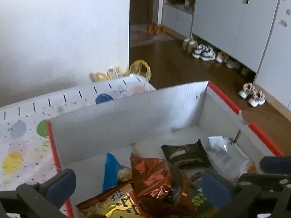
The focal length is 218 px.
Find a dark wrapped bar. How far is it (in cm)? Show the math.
Pixel: (185, 154)
Edge pixels: (185, 144), (188, 169)
Apparent size = sqrt((188 - 185)^2 + (169 - 144)^2) = 25 px
Actual size: about 4.1 cm
Depth = focal length * actual size / apparent size = 218 * 4.1 / 25 = 35.8 cm
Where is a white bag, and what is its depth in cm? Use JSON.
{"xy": [225, 154], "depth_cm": 33.6}
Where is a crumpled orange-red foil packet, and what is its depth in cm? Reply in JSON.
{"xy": [156, 178], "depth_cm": 23.9}
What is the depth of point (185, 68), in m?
2.076
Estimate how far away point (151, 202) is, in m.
0.222
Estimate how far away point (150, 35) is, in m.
2.630
